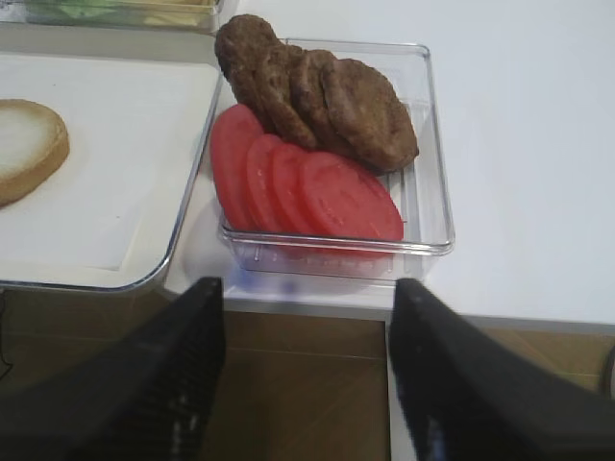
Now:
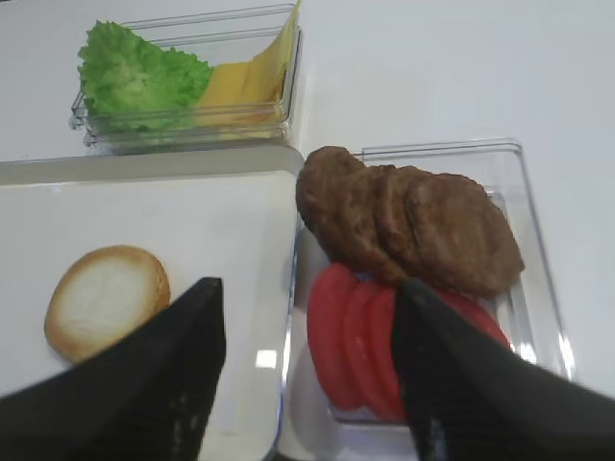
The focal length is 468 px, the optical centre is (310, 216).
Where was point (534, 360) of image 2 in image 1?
[418, 229]
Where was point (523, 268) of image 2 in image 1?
[417, 154]
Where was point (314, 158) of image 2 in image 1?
[238, 18]
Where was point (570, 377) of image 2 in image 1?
[448, 244]
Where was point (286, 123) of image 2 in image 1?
[215, 10]
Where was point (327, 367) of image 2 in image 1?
[225, 181]
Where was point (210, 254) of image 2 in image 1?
[119, 124]
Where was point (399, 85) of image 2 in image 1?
[328, 15]
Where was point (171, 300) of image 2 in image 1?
[70, 156]
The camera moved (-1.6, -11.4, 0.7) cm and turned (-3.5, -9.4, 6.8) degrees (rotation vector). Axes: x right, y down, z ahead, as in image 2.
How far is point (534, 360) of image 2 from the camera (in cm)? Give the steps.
Match in image 1: (418, 229)
Lens distortion: small
Corrected for the turn = (418, 229) rotated by (3.5, 9.4, -6.8) degrees = (502, 182)
Disparity in y = 182 − 360 = -178 px
Pixels from centre = 182 − 216 = -34 px
Depth = (focal length × move down − pixels from centre × move ahead) / disparity = (468 × (-11.4) − (-34) × 0.7) / (-178) = (-5335.2 − (-23.8)) / (-178) = -5311.4 / (-178) = 29.8 cm
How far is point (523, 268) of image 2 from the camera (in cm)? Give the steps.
Match in image 1: (417, 154)
Lens distortion: small
Corrected for the turn = (417, 154) rotated by (3.5, 9.4, -6.8) degrees = (493, 103)
Disparity in y = 103 − 268 = -165 px
Pixels from centre = 103 − 216 = -113 px
Depth = (focal length × move down − pixels from centre × move ahead) / disparity = (468 × (-11.4) − (-113) × 0.7) / (-165) = (-5335.2 − (-79.1)) / (-165) = -5256.1 / (-165) = 31.9 cm
